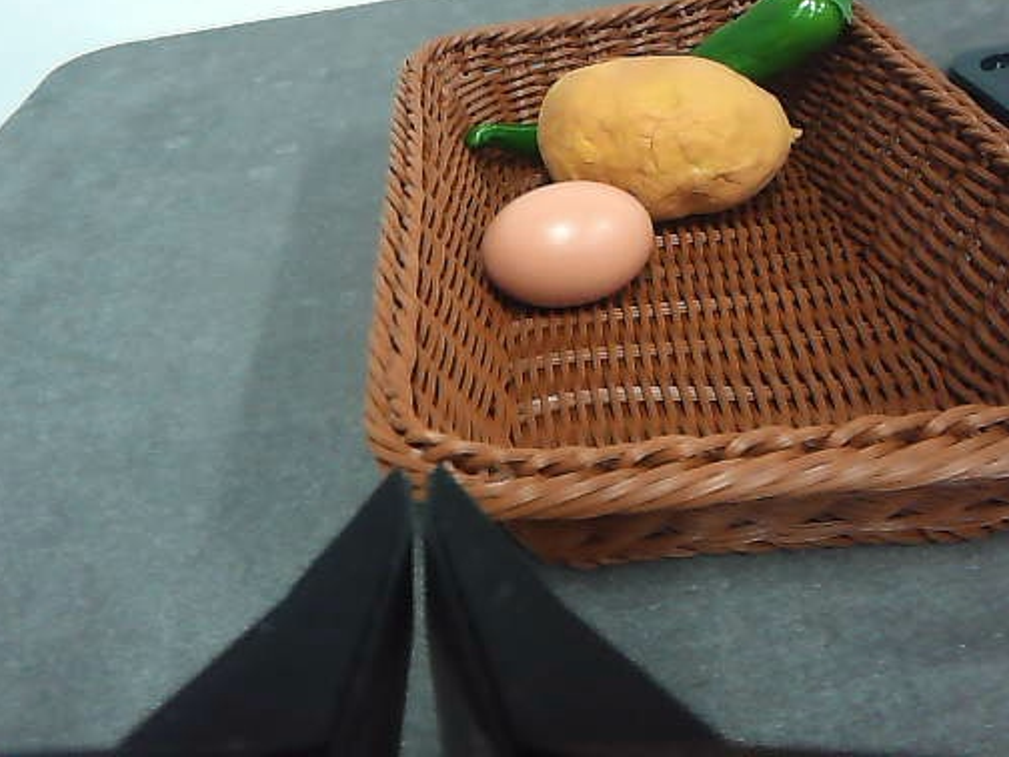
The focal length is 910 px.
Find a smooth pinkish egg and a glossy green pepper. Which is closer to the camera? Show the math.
Smooth pinkish egg: at (565, 243), depth ≈ 30.2 cm
Glossy green pepper: at (785, 25), depth ≈ 36.4 cm
Depths: 30.2 < 36.4
Closer to the camera: smooth pinkish egg
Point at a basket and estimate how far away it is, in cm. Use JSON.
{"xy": [725, 467], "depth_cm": 19.0}
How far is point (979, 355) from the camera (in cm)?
25.9
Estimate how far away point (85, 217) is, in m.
0.474
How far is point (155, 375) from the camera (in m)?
0.350
